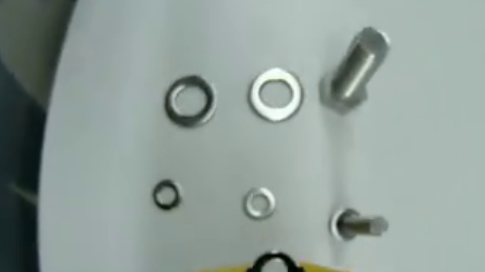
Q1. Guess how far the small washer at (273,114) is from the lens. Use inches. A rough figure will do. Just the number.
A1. 8

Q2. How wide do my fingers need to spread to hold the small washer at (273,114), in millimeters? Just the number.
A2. 35

